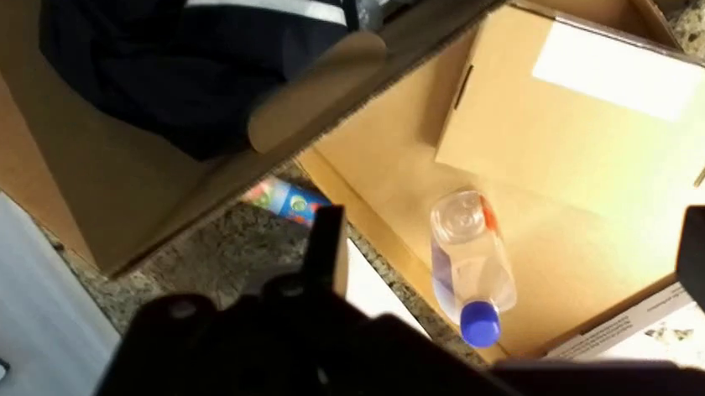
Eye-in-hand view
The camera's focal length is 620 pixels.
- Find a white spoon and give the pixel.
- The camera can't see the white spoon from here.
- 27 centimetres: is the slim brown cardboard box at (x=515, y=110) farther than that from the camera?
- yes
